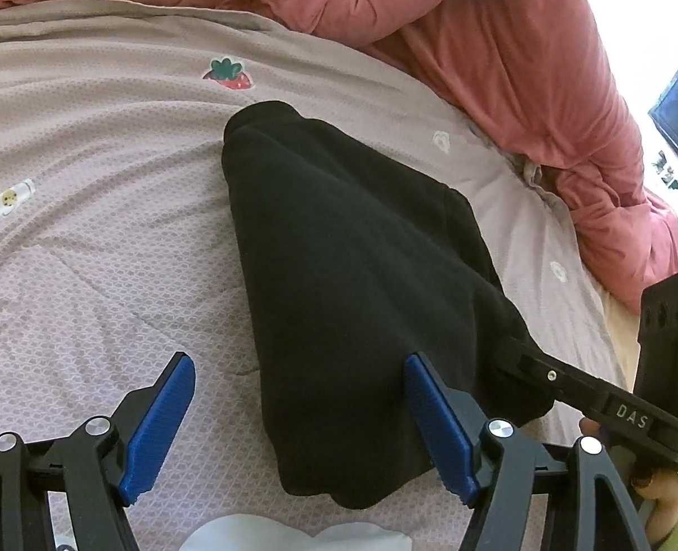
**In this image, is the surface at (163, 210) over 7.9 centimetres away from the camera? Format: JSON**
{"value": true}

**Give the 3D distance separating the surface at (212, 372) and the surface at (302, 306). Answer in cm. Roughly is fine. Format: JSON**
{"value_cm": 6}

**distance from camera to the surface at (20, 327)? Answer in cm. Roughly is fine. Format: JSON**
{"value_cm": 11}

